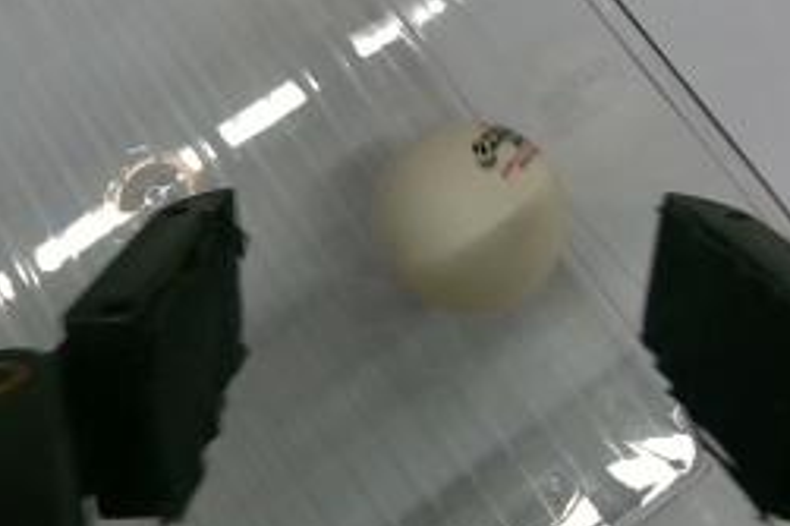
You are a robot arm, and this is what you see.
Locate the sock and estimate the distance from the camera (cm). not in frame
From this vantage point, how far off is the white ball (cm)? 13.6
